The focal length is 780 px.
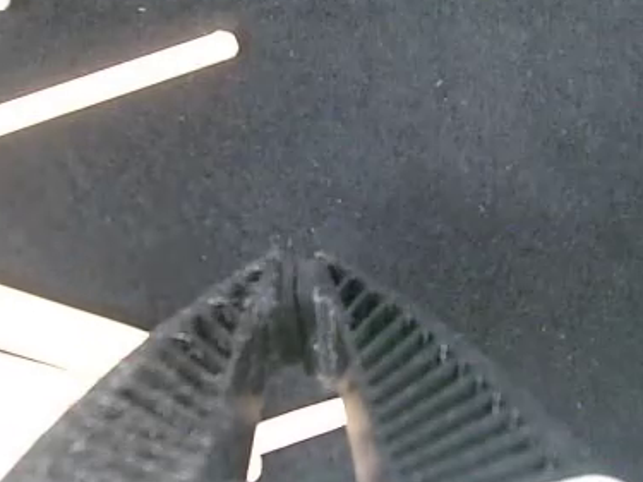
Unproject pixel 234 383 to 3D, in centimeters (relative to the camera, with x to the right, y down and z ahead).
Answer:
(-1.1, 1.8, 10.4)

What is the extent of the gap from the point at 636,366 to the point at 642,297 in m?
0.014

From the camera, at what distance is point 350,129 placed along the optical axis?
6.21 inches

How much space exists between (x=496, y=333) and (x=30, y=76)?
107 millimetres

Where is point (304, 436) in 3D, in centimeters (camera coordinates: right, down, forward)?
(-0.3, 3.8, 15.7)

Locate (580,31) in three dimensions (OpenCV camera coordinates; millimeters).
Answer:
(54, -44, 158)

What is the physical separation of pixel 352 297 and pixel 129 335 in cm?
5.4

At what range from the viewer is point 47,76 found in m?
0.158

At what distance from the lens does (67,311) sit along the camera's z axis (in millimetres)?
157

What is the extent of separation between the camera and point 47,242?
0.519ft

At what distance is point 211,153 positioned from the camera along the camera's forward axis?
158 mm

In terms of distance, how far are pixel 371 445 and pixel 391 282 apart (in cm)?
6.5

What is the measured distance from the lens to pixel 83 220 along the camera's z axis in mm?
158

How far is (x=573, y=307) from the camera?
0.157m

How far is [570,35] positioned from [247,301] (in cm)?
9.0

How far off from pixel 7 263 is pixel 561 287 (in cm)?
11.0

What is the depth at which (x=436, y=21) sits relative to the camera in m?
0.158

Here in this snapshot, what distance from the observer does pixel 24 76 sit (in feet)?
0.519
